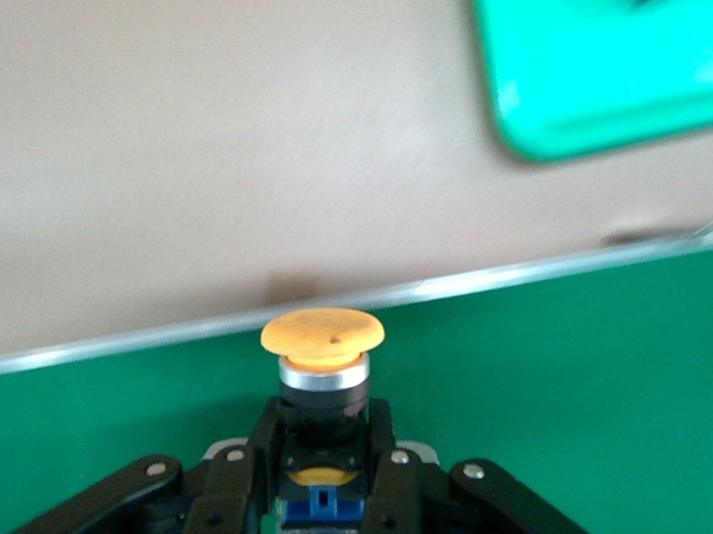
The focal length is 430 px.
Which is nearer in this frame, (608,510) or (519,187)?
(608,510)

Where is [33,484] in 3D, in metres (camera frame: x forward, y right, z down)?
(0.185, -0.140, 0.093)

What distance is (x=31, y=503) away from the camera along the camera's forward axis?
18.6 cm

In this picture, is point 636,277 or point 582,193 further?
point 582,193

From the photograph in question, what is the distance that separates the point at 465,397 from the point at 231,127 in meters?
0.186

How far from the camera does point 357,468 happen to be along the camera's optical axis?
0.422ft

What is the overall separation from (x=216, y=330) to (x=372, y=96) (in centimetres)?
15.0

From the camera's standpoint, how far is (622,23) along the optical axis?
0.771ft

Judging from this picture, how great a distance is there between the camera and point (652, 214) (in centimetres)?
24.7

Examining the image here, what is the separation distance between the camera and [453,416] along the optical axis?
0.187 meters

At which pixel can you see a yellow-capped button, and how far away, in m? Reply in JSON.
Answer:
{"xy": [323, 346], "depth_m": 0.130}

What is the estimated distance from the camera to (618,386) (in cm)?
18.8

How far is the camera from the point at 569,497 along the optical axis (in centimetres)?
19.3

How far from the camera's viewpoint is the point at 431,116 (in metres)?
0.239

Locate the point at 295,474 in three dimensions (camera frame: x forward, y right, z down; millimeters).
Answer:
(129, -19, 62)

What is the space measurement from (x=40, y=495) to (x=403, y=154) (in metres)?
0.237

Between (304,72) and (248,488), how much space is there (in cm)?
20.9
